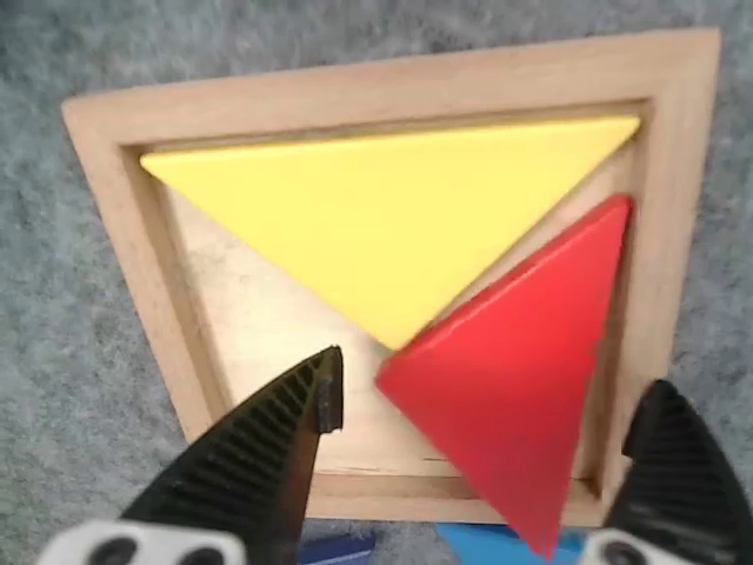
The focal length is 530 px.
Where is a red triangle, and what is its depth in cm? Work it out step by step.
Pixel: (524, 406)
Edges: (416, 337), (590, 376)
Apparent size = √((590 − 416)² + (376 − 337)²) = 178 px
Real size ≈ 4.2 cm
Depth = focal length × real size ÷ apparent size = 530 × 4.2 ÷ 178 = 12.5 cm
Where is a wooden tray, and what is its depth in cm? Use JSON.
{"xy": [388, 77], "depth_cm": 10.1}
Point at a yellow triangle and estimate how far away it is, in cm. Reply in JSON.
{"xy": [377, 212], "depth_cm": 11.3}
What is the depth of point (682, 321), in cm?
12.9
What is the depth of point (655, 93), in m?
0.096
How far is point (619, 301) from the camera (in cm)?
11.9
